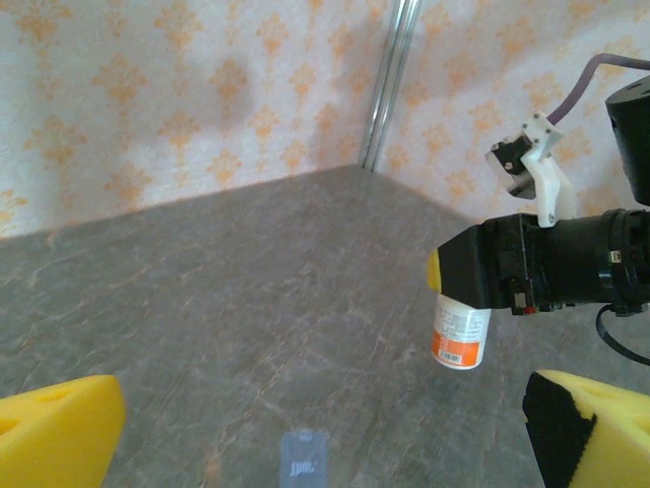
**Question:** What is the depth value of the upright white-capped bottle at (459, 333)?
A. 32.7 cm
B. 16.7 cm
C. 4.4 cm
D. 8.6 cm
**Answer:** A

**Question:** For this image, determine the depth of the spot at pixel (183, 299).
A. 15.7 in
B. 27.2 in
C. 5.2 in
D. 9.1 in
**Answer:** A

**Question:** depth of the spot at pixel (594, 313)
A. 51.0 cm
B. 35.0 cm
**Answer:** A

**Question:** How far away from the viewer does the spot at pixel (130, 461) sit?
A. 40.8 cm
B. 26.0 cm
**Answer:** B

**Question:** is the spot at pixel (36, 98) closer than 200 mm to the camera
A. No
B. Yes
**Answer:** A

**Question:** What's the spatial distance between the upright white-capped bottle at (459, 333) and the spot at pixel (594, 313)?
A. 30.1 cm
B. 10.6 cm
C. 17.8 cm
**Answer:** A

